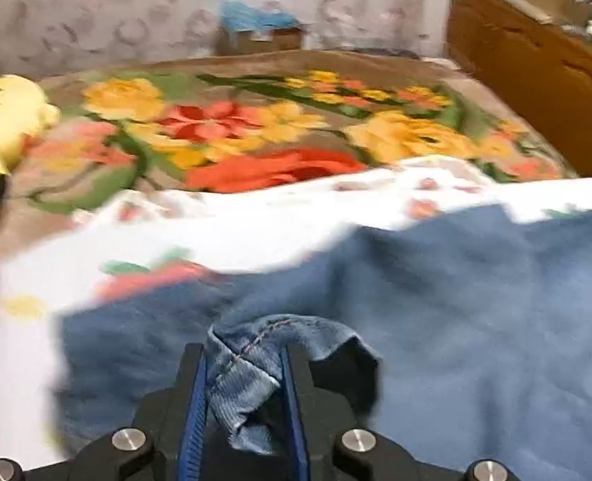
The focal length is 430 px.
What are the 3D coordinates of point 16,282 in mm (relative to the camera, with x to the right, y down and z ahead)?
(-180, 27, 239)

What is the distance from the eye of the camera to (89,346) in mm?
169

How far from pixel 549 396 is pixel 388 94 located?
3.472 feet

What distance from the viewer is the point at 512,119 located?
3.704 feet

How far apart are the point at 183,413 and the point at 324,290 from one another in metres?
0.11

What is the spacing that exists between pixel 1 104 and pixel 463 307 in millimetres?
876

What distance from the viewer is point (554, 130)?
145.9cm

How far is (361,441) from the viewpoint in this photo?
0.07m

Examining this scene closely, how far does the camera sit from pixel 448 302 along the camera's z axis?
0.661 ft

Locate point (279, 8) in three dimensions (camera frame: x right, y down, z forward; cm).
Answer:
(-5.0, -102.1, 171.9)

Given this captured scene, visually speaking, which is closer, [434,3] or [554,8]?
[554,8]

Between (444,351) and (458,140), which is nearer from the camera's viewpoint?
(444,351)

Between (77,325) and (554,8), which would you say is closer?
(77,325)

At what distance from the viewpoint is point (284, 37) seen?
1.61 meters

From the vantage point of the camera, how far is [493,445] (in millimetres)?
157

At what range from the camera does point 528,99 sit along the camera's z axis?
156.9 centimetres

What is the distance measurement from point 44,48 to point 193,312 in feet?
6.16

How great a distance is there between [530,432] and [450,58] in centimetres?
224.6

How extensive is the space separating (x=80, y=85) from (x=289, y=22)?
3.281ft

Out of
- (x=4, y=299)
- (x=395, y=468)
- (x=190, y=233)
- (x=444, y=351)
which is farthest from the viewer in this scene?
(x=190, y=233)

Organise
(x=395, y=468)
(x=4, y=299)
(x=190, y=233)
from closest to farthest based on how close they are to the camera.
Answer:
(x=395, y=468) → (x=4, y=299) → (x=190, y=233)

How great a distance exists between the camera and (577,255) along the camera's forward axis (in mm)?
274

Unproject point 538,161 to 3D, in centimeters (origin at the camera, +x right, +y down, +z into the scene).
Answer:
(61.1, -19.8, 95.5)
